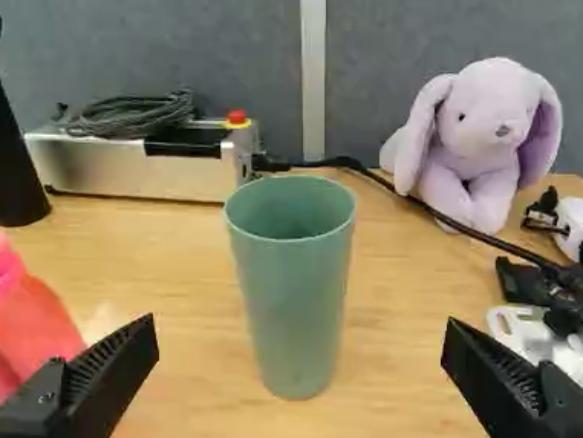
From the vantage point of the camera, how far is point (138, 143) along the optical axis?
53.1 cm

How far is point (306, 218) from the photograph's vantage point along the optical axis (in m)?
0.28

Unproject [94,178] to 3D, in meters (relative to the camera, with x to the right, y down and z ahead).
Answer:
(-0.303, -0.061, 0.574)

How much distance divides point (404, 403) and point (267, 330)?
0.13 metres

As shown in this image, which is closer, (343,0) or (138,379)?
(138,379)

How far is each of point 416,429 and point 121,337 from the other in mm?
222

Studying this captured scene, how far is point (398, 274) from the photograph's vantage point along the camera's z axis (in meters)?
0.41

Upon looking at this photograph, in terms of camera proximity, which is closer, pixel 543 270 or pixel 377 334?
pixel 377 334

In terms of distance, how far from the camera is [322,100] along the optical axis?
26.36 inches

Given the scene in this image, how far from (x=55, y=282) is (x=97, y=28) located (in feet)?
1.56

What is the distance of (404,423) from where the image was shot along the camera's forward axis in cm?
26.2

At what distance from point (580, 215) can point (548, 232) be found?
2.48 inches

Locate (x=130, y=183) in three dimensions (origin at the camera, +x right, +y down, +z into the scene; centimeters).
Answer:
(-24.3, -5.3, 56.5)

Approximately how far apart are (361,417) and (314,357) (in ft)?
0.21

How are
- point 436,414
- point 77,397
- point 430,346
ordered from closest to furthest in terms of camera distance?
point 77,397, point 436,414, point 430,346

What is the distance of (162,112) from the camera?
556 millimetres

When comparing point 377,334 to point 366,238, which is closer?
point 377,334

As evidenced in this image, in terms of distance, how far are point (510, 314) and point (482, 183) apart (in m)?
0.21

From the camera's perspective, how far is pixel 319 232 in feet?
0.92

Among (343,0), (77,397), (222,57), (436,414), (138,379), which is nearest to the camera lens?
(77,397)

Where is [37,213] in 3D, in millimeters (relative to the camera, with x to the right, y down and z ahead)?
(-364, -7, 532)

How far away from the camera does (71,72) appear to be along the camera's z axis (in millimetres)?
706

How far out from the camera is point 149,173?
0.55 metres
